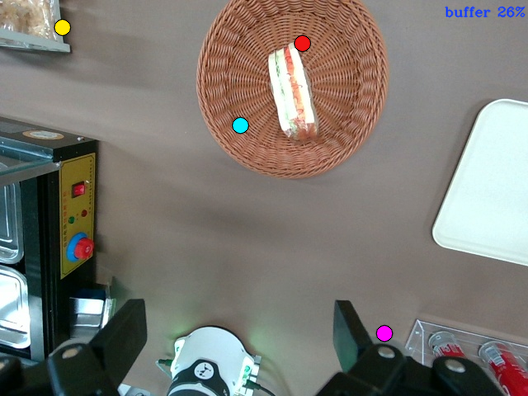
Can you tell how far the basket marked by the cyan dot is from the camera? 22in
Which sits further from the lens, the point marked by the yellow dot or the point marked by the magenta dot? the point marked by the magenta dot
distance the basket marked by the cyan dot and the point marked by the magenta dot 20in
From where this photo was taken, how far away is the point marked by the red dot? 20in
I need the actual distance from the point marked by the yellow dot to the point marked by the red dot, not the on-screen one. 16in
